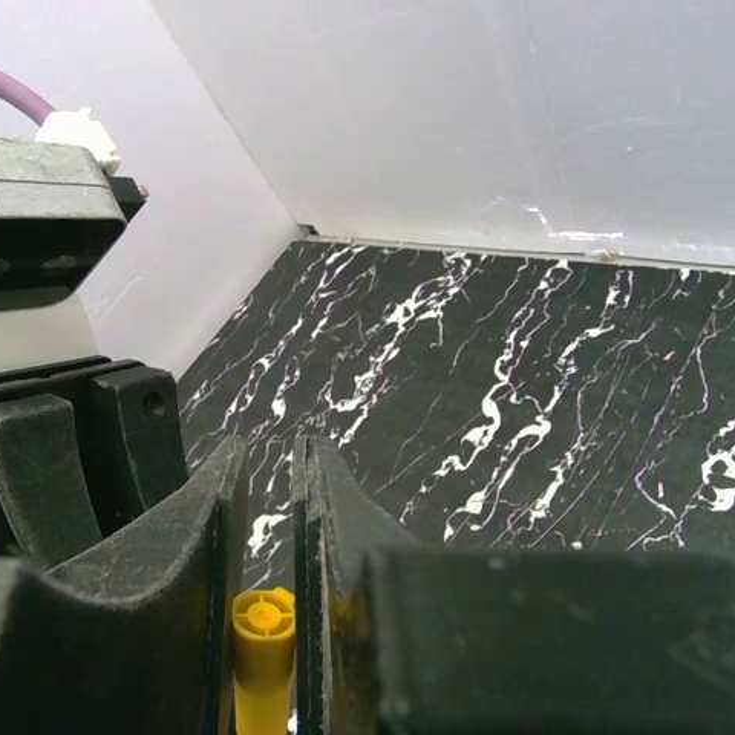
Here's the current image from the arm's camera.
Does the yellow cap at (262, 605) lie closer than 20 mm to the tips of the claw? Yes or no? no
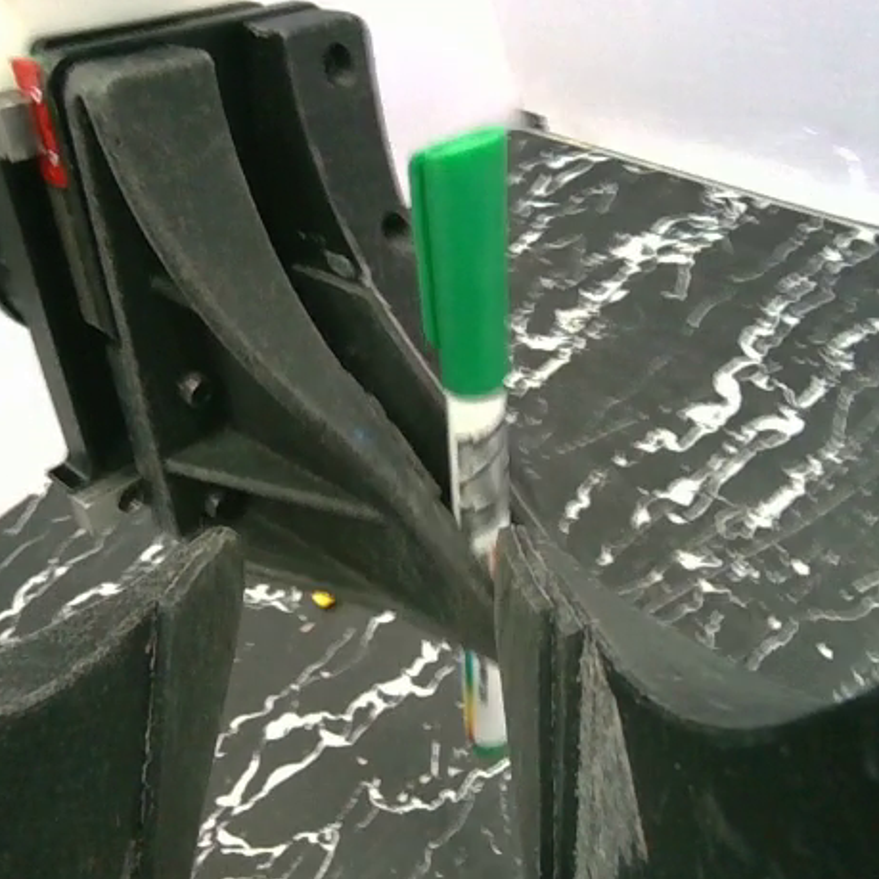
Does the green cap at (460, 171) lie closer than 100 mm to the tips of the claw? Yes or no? yes
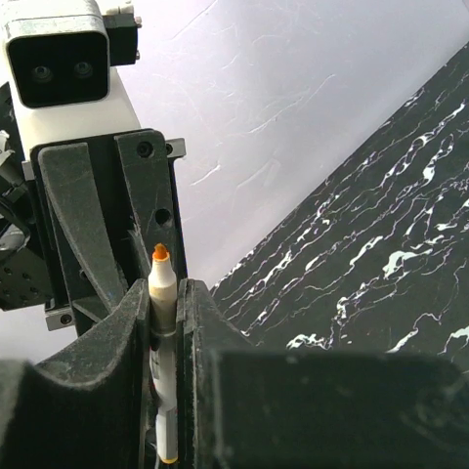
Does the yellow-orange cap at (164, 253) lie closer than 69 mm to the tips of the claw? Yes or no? yes
